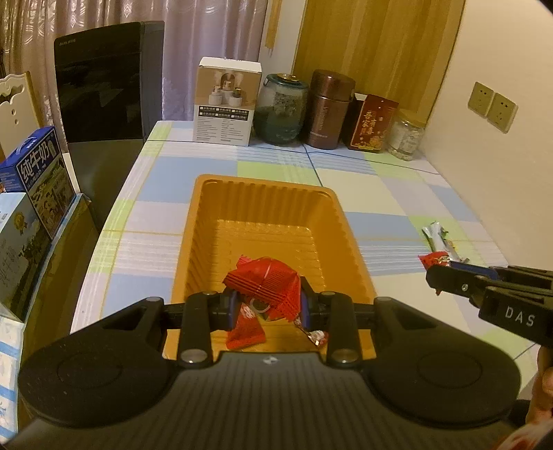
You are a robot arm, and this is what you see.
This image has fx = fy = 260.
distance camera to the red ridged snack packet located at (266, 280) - 12.8 centimetres
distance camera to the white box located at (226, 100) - 50.6 centimetres
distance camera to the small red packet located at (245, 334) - 25.1 centimetres
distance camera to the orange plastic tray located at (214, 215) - 38.6 centimetres
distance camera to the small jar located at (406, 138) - 66.2 centimetres
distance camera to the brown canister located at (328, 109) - 58.3 centimetres
